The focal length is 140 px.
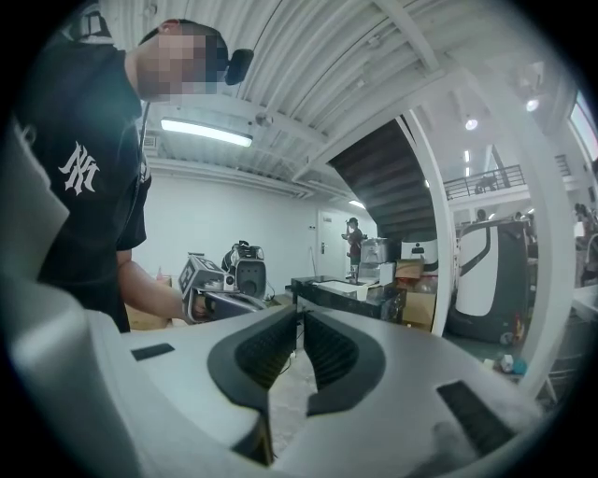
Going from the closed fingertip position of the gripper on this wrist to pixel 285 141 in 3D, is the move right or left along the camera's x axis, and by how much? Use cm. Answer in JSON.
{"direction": "left", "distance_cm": 20.4}

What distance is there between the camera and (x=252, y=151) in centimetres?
222.5

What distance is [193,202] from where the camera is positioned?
7.495 feet

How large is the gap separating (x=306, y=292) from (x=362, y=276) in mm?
1457

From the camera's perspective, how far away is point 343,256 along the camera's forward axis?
13.625ft

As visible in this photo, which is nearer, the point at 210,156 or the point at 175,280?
the point at 175,280

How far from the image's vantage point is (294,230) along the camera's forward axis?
338.1cm

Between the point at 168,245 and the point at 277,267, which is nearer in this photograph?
the point at 168,245

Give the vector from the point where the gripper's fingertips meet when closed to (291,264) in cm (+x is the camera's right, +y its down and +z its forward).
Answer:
(-14.7, 61.4, 313.0)

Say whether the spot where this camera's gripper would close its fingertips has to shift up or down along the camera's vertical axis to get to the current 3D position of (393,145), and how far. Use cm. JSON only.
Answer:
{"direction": "up", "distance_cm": 132.5}

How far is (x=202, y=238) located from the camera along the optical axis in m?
2.32

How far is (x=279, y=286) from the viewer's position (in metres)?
3.02

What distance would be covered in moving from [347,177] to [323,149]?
79.4cm

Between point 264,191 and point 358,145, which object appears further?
point 264,191

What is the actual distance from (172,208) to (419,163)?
4106 mm

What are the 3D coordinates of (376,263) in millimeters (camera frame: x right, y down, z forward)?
(1265, 454, 2118)

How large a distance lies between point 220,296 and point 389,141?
2.39 m

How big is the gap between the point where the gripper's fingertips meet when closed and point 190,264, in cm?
22.8

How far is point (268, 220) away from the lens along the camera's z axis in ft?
10.03

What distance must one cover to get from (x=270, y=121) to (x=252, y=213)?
6.282 ft

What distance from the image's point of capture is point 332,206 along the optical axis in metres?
4.13

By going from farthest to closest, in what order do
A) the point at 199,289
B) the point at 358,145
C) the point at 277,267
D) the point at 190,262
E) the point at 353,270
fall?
the point at 277,267 > the point at 358,145 > the point at 353,270 > the point at 190,262 > the point at 199,289

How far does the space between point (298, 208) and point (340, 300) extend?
9.356 ft

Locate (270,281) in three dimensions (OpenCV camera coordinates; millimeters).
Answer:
(-603, 976, 2917)

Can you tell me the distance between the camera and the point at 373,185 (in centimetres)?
228.8

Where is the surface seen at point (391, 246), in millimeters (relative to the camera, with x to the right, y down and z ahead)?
(1522, 165, 2085)

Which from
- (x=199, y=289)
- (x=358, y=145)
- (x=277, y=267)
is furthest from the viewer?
(x=277, y=267)
